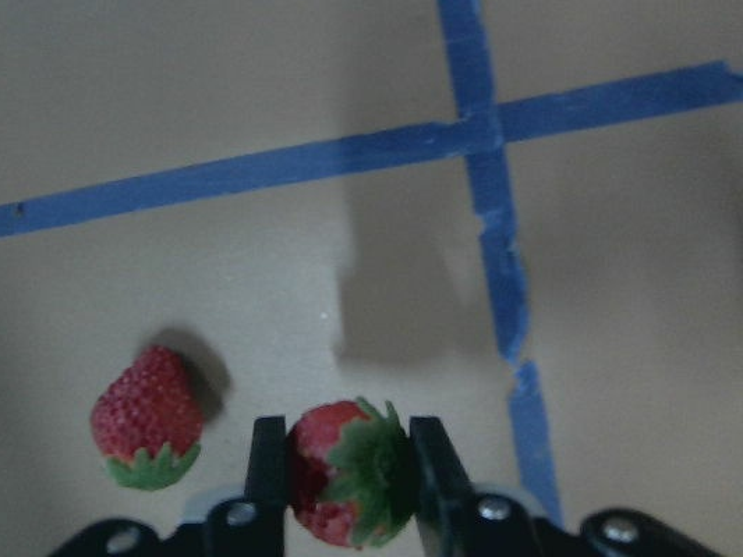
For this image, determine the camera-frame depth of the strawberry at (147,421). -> roughly 17.8 centimetres
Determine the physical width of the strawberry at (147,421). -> roughly 2.9 centimetres
